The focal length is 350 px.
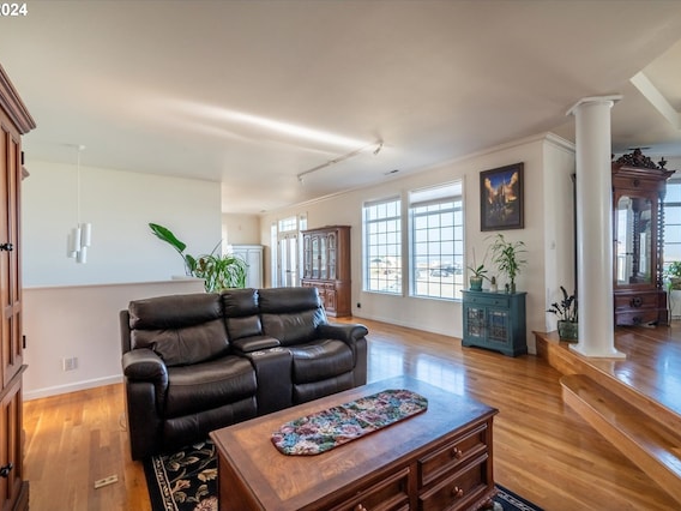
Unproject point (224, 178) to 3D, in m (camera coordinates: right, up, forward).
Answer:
(-2.03, 1.37, 6.33)

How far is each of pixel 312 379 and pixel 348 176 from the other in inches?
165

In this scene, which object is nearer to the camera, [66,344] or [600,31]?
[600,31]

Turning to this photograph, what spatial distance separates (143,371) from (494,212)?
4.41 meters

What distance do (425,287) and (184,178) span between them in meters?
4.58

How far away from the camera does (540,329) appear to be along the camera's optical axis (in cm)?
431

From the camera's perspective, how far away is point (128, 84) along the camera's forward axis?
9.83 feet

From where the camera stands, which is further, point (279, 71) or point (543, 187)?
point (543, 187)

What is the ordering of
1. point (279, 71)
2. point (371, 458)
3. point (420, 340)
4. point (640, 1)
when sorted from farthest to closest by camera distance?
point (420, 340) > point (279, 71) > point (640, 1) > point (371, 458)

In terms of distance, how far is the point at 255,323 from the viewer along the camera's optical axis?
3404mm

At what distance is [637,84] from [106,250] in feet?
23.1

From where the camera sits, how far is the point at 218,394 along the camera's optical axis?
252 centimetres

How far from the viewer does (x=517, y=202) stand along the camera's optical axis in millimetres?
4488

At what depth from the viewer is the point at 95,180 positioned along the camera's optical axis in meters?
5.60

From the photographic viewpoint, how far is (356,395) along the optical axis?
2091 millimetres

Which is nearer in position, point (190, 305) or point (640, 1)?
point (640, 1)

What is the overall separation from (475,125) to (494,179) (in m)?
1.12

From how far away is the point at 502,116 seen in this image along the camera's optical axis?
369cm

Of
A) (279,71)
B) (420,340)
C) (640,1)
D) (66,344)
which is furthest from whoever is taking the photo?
(420,340)

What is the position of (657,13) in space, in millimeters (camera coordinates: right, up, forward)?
(1983, 1508, 2110)

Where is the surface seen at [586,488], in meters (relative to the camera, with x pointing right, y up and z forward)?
(1.38, -1.30, 1.90)

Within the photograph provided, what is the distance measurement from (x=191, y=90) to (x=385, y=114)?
1830 millimetres

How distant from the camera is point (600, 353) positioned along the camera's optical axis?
3275mm
